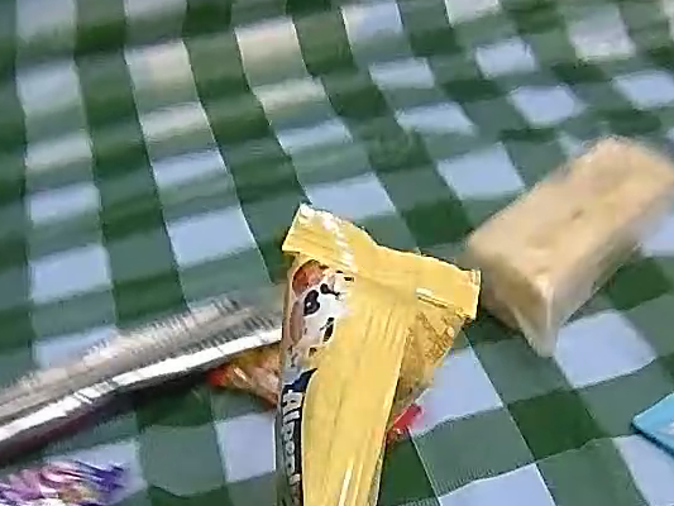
Q: Of the two upright gridlines in a rule-of-thirds overlay, which one, left or right, is more distant from the silver wrapper?
A: right
Q: If I drag the silver wrapper straight toward the long yellow snack bar, which way does it move in the image, left or right?
A: right
Q: If the picture loses rows of pixels from its bottom, does the long yellow snack bar outlast the pale block located at (569, 232)?
A: no
Q: Suppose the robot is aiming for the pale block located at (569, 232) but is positioned above the long yellow snack bar by mistake. To fix this, should it move left or right?
A: right
Q: Suppose scene points in front of the lens get negative z values. Which object's z is the maximum of the two, the silver wrapper or the long yellow snack bar?
A: the long yellow snack bar
Q: If an ultrasonic sensor beside the lens pinged both, which echo would return last: the pale block located at (569, 232) or the long yellow snack bar?
A: the pale block
